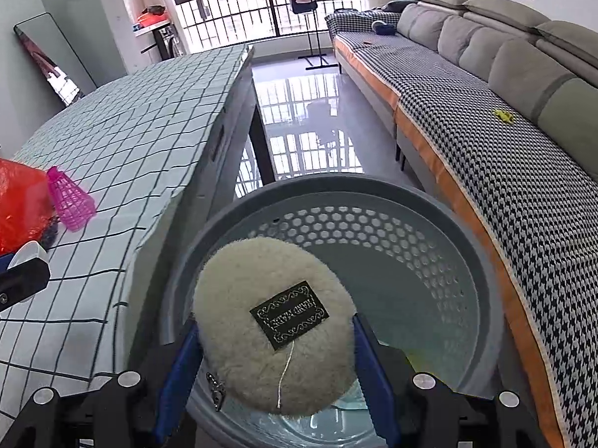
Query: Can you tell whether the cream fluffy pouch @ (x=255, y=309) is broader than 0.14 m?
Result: Nope
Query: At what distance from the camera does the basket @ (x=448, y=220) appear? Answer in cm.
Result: Its depth is about 23.4 cm.
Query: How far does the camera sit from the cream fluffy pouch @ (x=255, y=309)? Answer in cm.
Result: Depth: 10.1 cm.
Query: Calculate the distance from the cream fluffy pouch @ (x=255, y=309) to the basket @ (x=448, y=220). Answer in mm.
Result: Best guess: 210 mm.
